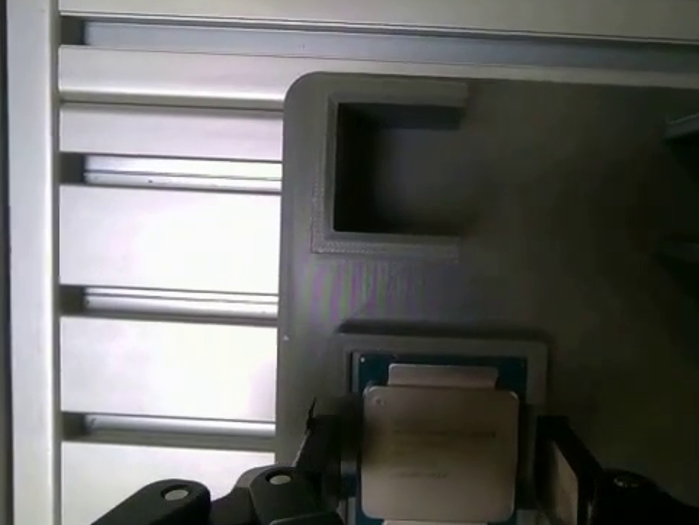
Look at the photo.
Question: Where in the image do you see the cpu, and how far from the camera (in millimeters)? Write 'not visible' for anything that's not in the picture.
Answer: column 440, row 412, 154 mm

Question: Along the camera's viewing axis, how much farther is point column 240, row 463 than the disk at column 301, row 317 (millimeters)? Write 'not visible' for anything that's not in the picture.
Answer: not visible

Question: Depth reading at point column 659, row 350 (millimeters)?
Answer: 158 mm

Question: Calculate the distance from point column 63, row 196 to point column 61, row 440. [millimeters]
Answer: 76 mm

